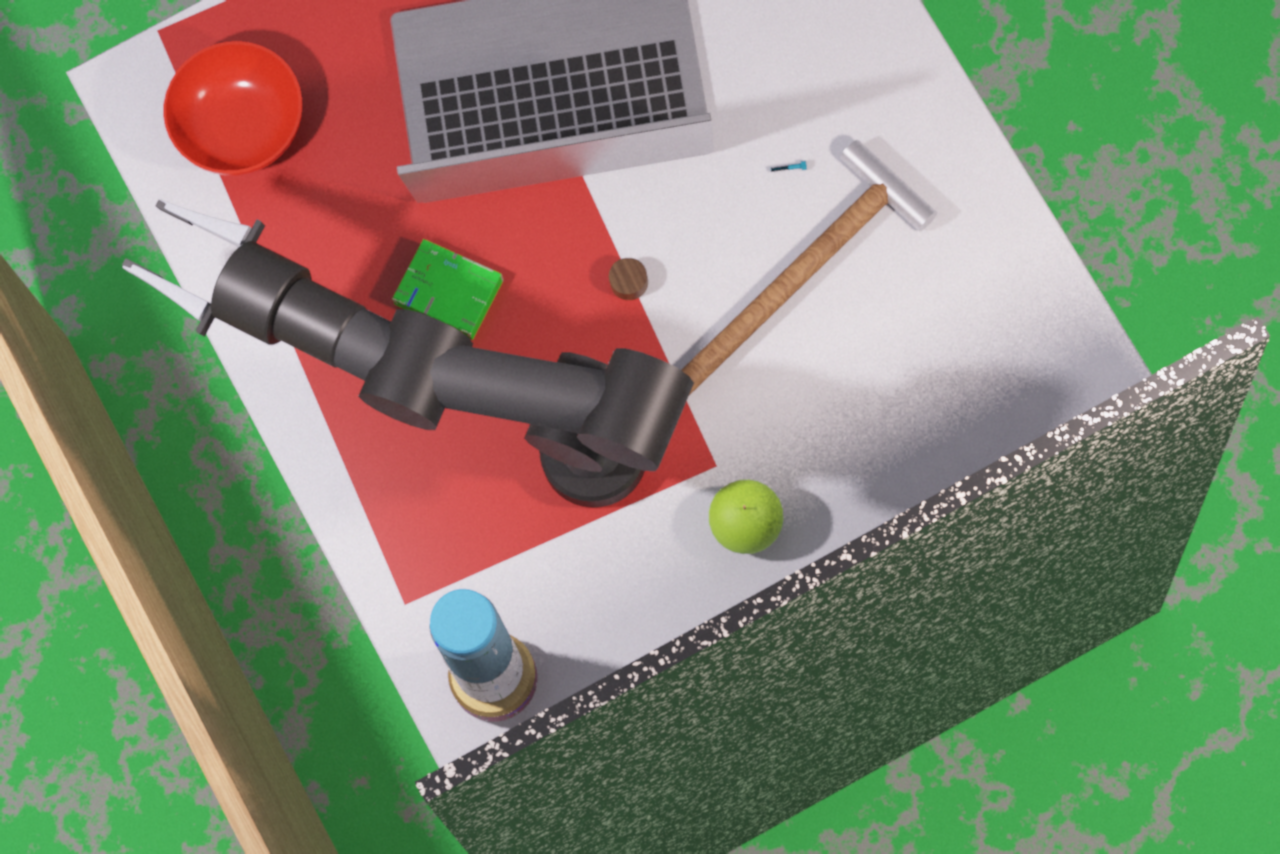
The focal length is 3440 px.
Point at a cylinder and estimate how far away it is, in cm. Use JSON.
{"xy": [628, 278], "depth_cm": 342.3}
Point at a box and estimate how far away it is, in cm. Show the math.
Location: (448, 288)
Endpoints: (407, 270), (488, 307)
Size in pixels = sqrt((488 - 407)**2 + (307 - 270)**2) = 89 px
True size ~ 9.1 cm
Depth = focal length * true size / size in pixels = 3440 * 9.1 / 89 = 351.7 cm
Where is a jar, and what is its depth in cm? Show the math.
Location: (470, 636)
Endpoints: (441, 653), (500, 618)
Size in pixels = sqrt((500 - 441)**2 + (653 - 618)**2) = 69 px
True size ~ 6.1 cm
Depth = focal length * true size / size in pixels = 3440 * 6.1 / 69 = 304.1 cm
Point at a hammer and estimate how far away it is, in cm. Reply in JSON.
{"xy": [816, 255], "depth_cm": 341.4}
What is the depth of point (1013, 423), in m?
3.384
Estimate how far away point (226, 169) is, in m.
3.482
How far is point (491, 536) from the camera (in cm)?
338.8
